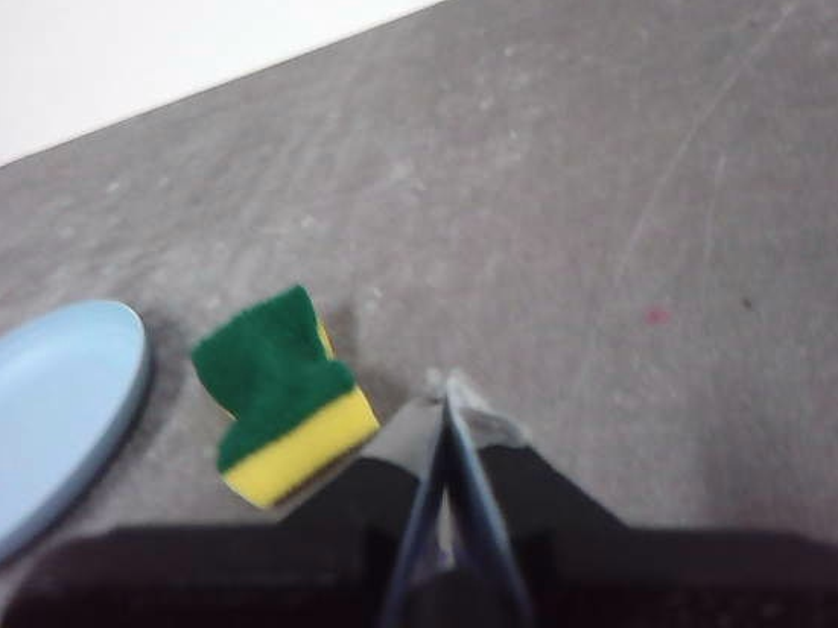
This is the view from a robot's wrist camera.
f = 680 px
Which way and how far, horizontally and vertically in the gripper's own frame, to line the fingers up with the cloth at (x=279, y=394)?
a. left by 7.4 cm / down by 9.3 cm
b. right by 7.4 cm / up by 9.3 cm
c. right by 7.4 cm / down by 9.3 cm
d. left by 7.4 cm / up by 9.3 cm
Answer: a. left by 7.4 cm / down by 9.3 cm
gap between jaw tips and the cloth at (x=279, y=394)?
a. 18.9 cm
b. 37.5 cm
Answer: a. 18.9 cm
